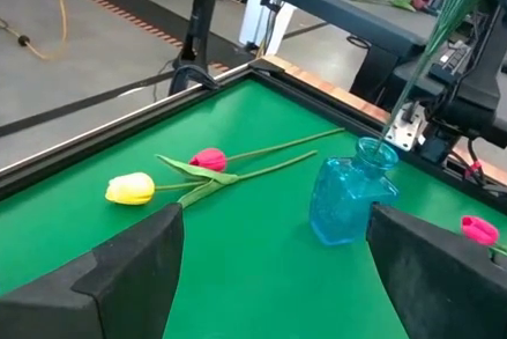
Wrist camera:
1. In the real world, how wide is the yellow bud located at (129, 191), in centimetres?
3.1 centimetres
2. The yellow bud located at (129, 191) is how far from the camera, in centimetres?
38.4 centimetres
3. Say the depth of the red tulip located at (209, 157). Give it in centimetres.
46.6 centimetres
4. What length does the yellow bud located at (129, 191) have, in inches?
1.8 inches
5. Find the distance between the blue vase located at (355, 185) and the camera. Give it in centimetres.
38.5 centimetres
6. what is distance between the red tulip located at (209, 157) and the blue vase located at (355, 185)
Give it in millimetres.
180 millimetres
